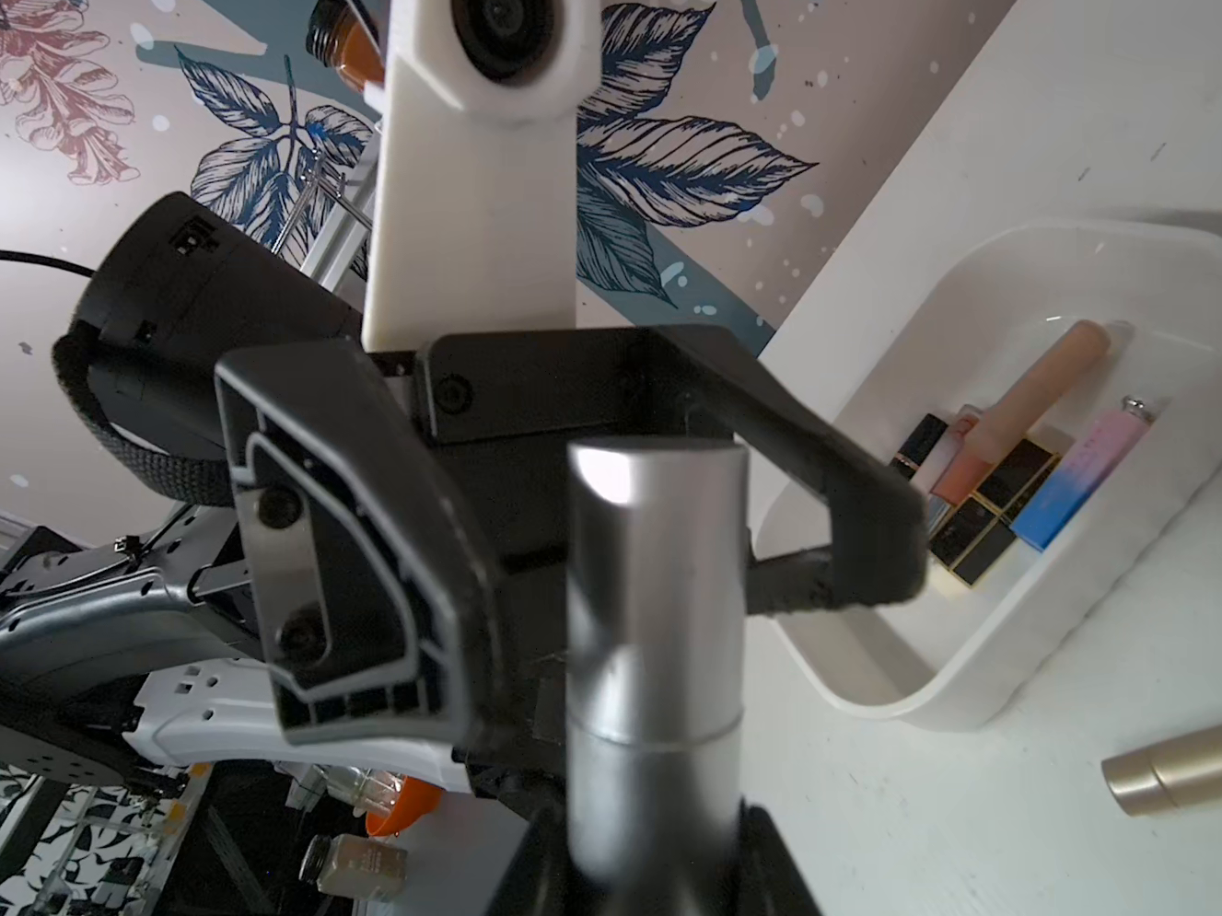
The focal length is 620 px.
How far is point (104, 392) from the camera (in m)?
0.177
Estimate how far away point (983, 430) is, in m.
0.327
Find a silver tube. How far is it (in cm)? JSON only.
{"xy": [657, 494], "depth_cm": 7.0}
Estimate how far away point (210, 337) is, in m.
0.168
